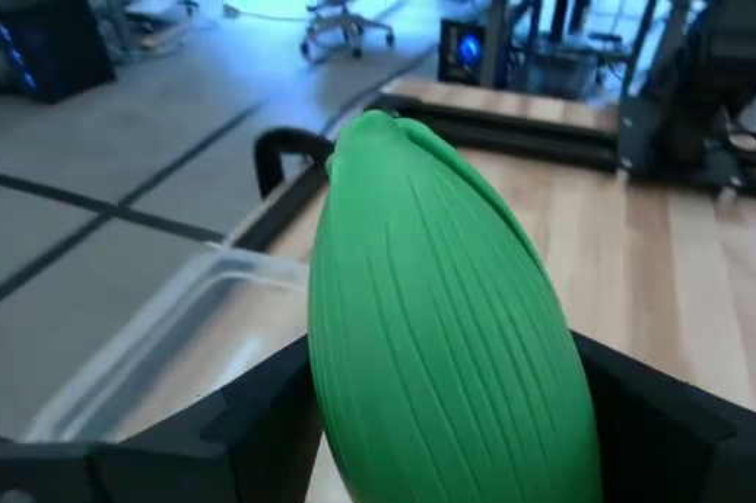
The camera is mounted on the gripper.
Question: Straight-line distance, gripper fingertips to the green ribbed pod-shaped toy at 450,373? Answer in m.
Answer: 0.040 m

